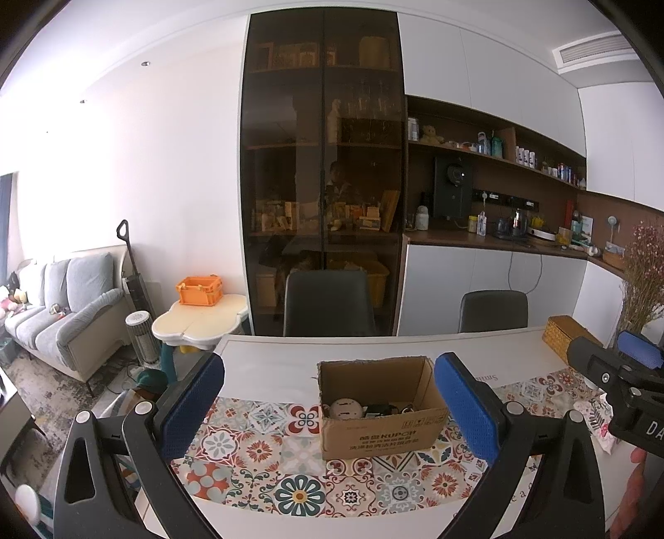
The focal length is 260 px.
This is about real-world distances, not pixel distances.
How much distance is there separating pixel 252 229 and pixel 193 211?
0.65 metres

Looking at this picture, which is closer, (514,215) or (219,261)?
(514,215)

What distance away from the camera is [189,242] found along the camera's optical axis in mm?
1649

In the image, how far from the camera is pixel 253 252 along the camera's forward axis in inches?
52.93

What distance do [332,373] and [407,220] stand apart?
45.56 inches

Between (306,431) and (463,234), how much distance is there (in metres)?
1.34

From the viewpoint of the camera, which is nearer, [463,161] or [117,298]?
[463,161]

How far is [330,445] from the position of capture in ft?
1.30

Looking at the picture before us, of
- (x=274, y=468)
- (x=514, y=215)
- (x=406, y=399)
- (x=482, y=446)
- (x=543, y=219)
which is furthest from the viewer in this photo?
(x=543, y=219)

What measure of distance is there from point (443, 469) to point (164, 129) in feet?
7.58

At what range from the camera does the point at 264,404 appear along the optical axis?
558 millimetres

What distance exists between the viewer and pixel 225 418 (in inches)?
19.77

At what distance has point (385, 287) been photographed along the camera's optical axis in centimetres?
146.3

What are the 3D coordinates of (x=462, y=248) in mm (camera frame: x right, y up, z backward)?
(678, 171, -1172)

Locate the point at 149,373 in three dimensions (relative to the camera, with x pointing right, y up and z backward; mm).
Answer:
(-470, -239, -515)

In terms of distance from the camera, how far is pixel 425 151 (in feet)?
4.50

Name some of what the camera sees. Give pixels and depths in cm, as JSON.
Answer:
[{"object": "open cardboard box", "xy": [380, 409], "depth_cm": 47.9}, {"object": "white table", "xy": [270, 361], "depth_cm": 71.9}]

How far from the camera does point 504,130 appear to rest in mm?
1162
